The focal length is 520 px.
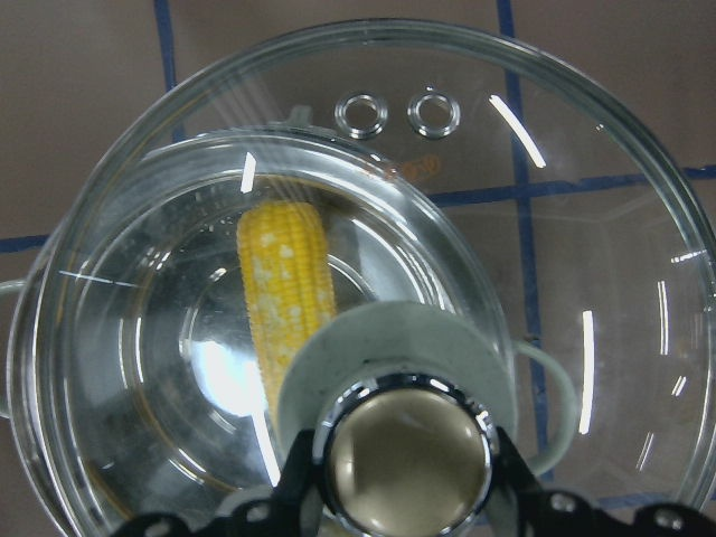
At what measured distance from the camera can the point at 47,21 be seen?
1.188 ft

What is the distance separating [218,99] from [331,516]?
13.7 centimetres

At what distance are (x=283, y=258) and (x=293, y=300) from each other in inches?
0.91

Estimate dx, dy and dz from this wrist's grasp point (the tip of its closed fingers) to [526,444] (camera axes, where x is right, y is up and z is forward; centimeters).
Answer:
(11.0, -7.2, 22.2)

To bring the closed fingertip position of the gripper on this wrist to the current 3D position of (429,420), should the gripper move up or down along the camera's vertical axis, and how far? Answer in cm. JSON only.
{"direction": "up", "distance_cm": 2.1}

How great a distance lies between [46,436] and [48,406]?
10 millimetres

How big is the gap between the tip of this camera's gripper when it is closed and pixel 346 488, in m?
0.04

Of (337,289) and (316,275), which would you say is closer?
(316,275)

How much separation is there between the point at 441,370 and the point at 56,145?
35.1 centimetres

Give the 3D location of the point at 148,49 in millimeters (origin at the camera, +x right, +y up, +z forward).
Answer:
(-148, 153, 363)

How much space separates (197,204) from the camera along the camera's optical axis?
0.22 metres

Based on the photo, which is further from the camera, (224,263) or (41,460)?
(224,263)

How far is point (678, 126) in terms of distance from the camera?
1.201ft

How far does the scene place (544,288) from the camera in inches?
14.72

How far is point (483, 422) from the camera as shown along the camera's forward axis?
12.9 cm

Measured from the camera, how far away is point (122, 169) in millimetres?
179

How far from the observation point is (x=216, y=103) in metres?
0.18

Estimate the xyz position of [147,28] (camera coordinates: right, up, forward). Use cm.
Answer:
(-14.9, 16.8, 36.2)

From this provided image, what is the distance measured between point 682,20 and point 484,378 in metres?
0.35

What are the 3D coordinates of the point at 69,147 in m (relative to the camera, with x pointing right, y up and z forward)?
(-0.205, 0.086, 0.367)

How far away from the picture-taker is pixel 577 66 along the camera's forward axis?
0.36 meters

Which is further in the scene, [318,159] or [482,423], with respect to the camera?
[318,159]

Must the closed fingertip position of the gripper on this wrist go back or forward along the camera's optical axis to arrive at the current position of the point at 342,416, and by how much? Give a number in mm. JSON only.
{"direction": "back", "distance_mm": 32}

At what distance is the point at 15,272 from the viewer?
37.2 centimetres

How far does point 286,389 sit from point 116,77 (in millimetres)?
310

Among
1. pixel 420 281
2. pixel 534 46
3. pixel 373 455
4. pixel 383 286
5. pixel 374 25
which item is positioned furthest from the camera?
pixel 534 46

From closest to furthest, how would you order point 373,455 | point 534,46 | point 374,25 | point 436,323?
point 373,455 < point 436,323 < point 374,25 < point 534,46
